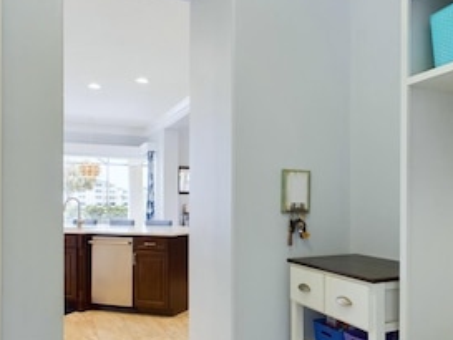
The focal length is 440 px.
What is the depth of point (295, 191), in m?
2.412
